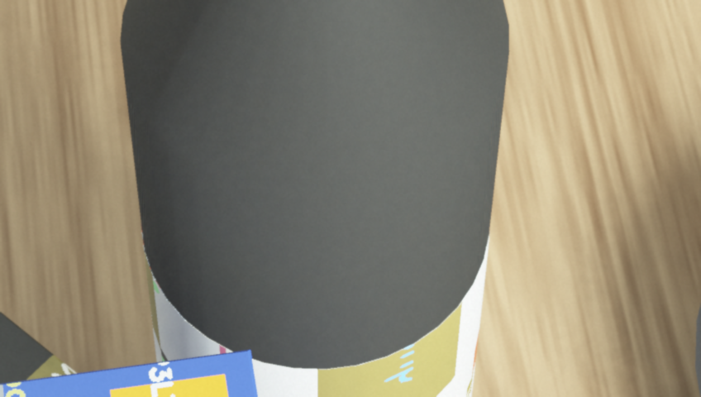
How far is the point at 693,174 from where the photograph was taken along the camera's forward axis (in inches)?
31.80

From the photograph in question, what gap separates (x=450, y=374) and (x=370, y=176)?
11.7 centimetres

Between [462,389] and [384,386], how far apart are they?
0.049 m

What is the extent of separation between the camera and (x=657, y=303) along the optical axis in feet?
2.561

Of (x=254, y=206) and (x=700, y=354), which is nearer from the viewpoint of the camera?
(x=254, y=206)

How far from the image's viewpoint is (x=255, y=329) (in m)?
0.578

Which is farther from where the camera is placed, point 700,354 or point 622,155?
point 622,155

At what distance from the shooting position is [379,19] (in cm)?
50.8

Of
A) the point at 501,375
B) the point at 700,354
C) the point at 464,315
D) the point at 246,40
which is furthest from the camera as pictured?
the point at 501,375

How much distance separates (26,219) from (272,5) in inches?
12.14

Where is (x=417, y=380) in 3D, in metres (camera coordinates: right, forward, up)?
(0.017, 0.612, -0.046)

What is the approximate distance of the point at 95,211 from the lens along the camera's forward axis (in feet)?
2.616

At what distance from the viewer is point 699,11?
845 millimetres

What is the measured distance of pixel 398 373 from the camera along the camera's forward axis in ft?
1.976

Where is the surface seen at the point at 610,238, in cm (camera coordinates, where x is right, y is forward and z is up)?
(8.5, 79.4, -1.3)

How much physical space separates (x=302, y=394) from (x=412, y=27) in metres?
0.124

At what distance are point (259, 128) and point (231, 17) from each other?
0.082 ft

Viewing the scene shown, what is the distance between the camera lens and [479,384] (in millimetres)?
764

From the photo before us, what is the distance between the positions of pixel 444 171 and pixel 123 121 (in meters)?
0.298

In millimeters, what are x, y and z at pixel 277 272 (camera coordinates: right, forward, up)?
(-17, 553, -17)

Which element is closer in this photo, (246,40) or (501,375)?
(246,40)

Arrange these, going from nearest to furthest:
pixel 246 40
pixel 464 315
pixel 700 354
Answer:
1. pixel 246 40
2. pixel 464 315
3. pixel 700 354

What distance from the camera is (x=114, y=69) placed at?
0.829 m
